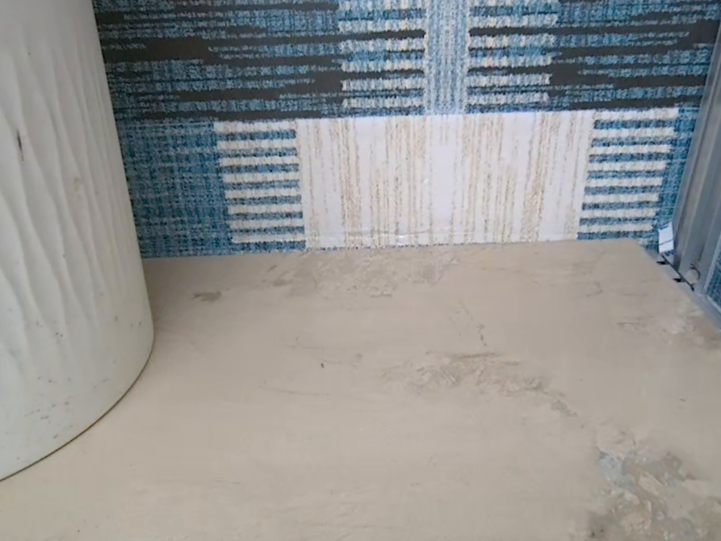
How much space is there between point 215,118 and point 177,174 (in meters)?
0.059

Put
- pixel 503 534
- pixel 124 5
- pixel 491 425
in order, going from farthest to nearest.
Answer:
pixel 124 5
pixel 491 425
pixel 503 534

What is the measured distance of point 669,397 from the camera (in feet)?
1.027

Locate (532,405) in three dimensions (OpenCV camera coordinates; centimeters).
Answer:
(10.1, 7.5, 31.1)

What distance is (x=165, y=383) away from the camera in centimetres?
34.2

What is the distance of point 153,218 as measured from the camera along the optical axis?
50.9 centimetres

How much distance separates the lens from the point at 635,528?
24.0cm

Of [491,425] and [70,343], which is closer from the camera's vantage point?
[70,343]

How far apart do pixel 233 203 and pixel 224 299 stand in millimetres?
108

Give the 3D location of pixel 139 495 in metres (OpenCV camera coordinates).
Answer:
(-0.110, 0.105, 0.269)

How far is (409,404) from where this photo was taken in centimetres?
31.7

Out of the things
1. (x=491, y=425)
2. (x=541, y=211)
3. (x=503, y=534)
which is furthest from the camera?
(x=541, y=211)

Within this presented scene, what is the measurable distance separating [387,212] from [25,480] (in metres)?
0.332

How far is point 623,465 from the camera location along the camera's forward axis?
0.888 feet

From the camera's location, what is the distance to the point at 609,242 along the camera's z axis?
1.590 feet

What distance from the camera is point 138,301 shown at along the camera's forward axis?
1.099 ft

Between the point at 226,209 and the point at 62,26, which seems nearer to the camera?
the point at 62,26

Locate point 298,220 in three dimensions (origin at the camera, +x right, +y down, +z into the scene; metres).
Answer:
(-0.056, -0.042, 0.507)

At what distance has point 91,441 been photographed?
302mm

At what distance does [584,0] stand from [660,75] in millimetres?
88

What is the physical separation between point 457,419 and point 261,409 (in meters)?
0.115

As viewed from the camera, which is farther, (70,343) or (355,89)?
(355,89)

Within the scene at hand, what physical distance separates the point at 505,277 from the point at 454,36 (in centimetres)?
18.4
